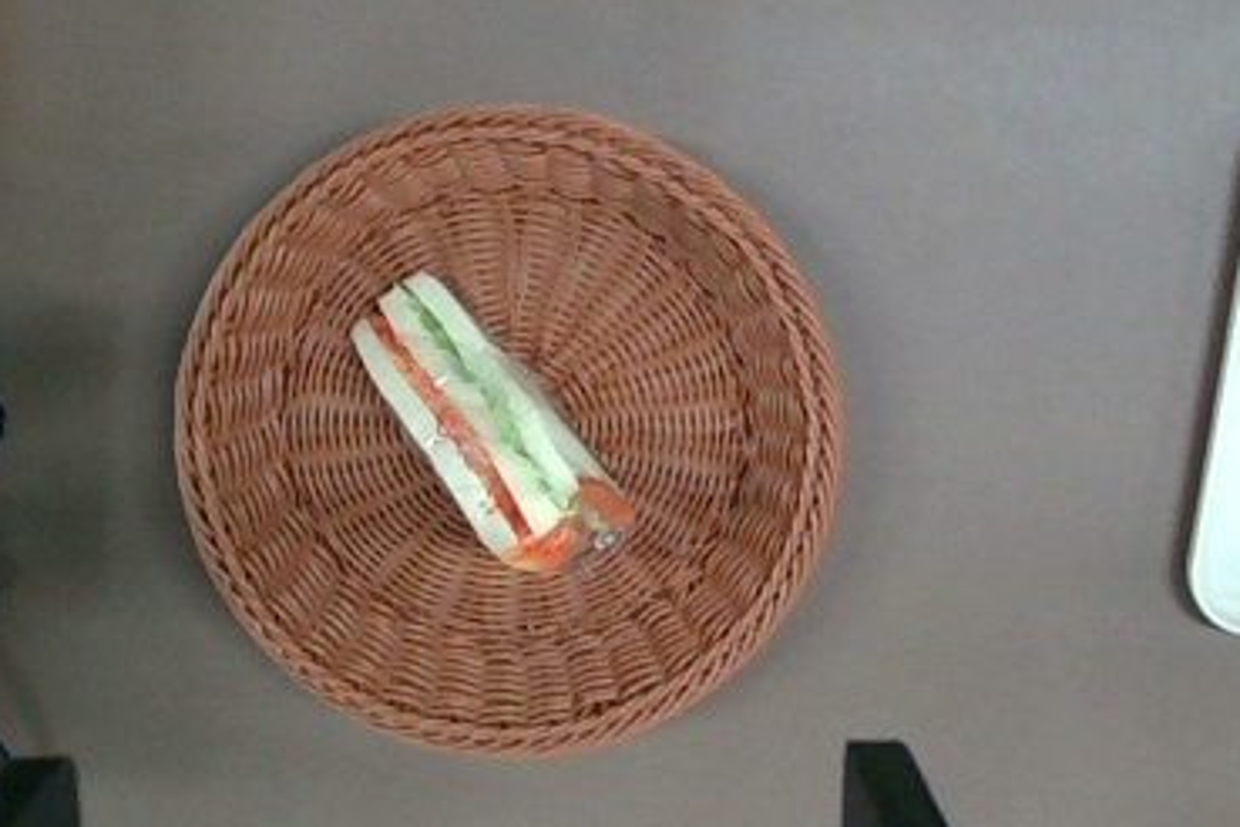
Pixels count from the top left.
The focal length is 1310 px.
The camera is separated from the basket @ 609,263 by 609 mm.
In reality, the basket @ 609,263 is 292 mm wide.
